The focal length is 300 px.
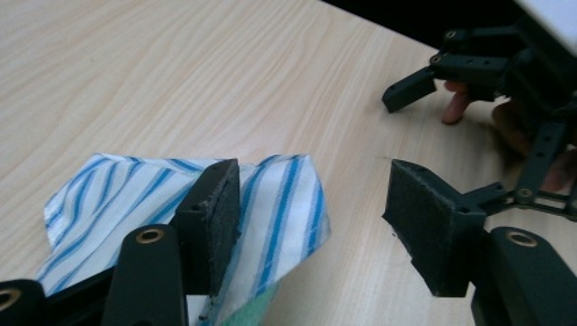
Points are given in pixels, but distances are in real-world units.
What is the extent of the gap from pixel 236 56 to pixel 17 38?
6.52 inches

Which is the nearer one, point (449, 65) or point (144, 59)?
point (449, 65)

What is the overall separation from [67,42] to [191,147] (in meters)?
0.14

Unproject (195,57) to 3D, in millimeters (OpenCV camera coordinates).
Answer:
(-78, -88, 245)

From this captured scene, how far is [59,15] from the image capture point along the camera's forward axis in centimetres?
24.7

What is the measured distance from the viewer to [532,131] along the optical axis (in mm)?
179

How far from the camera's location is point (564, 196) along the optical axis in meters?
0.15

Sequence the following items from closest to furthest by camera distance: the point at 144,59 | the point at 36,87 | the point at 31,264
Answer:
1. the point at 31,264
2. the point at 36,87
3. the point at 144,59

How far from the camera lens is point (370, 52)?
0.29 m

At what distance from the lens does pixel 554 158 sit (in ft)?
0.55

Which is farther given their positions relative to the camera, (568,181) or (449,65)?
(449,65)

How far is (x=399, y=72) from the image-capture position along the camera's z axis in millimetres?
281

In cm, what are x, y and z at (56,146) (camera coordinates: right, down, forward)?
(-14.4, -1.1, 18.2)

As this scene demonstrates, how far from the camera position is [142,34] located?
250 millimetres

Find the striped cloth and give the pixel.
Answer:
(279, 209)

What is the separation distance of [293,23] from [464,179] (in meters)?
0.21

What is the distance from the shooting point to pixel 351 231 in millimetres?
183

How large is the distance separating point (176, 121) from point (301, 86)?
10.5cm
